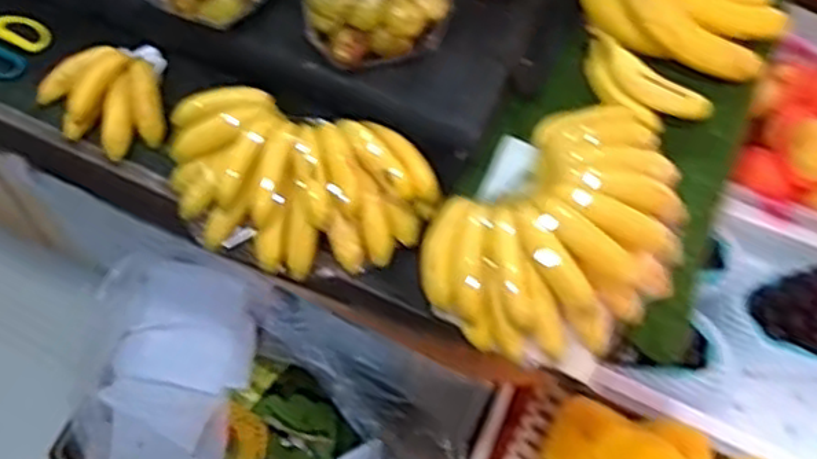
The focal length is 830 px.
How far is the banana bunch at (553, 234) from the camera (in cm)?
72.7
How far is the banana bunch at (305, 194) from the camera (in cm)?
76.8
